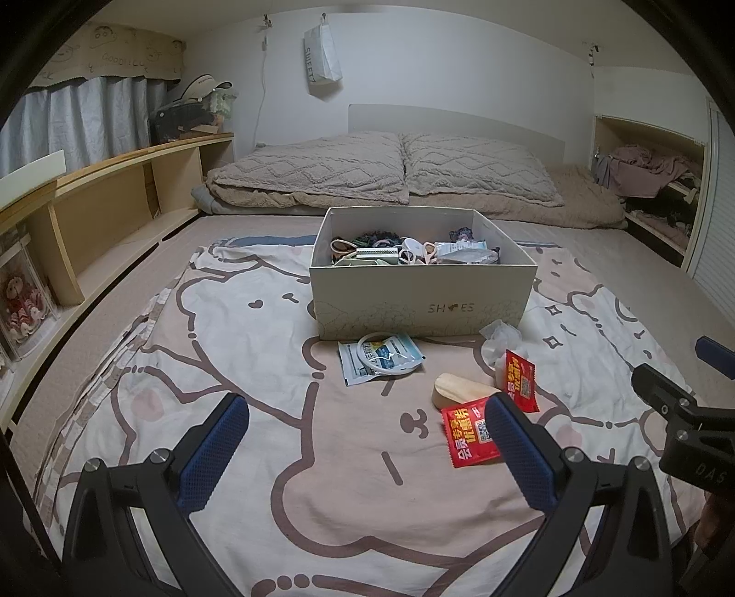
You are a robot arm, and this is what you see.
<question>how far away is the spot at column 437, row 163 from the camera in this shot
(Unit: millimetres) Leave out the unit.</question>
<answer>895</answer>
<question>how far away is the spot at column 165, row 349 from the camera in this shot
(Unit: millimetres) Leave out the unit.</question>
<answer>324</answer>
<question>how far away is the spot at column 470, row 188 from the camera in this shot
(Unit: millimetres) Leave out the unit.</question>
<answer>901</answer>
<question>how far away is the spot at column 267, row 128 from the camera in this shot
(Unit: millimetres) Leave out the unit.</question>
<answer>1052</answer>
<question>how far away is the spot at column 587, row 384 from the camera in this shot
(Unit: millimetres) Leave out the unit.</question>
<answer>290</answer>
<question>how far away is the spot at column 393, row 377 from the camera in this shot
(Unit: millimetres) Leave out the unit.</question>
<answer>325</answer>
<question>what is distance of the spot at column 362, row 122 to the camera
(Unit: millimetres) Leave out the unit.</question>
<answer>1055</answer>
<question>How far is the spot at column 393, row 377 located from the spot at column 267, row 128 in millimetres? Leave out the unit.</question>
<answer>1287</answer>
